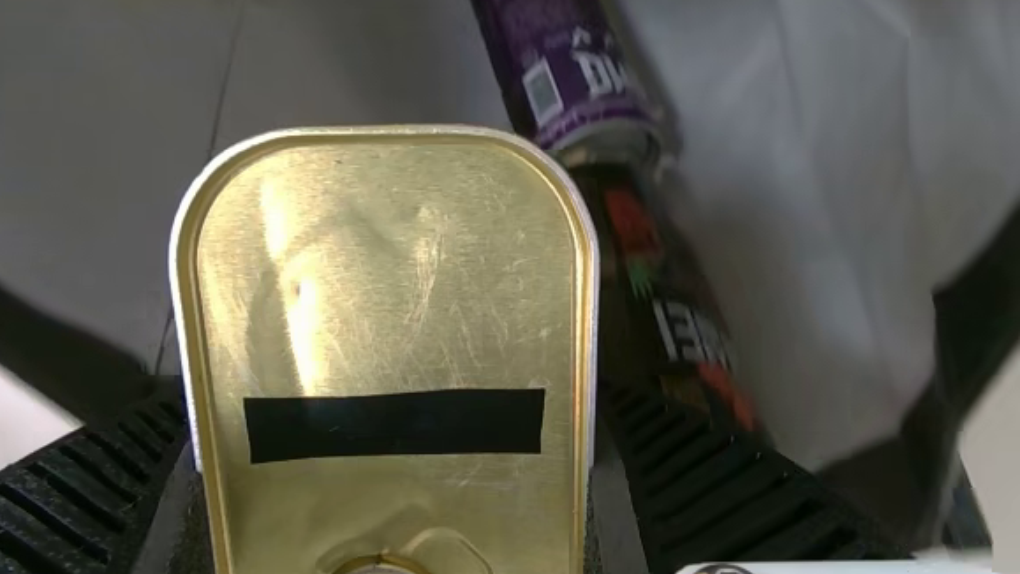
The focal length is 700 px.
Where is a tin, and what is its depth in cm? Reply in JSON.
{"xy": [395, 330], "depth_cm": 9.1}
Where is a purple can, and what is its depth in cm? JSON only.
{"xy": [559, 30], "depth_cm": 28.3}
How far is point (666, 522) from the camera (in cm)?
8.0
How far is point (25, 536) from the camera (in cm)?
7.7
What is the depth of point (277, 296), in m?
0.09
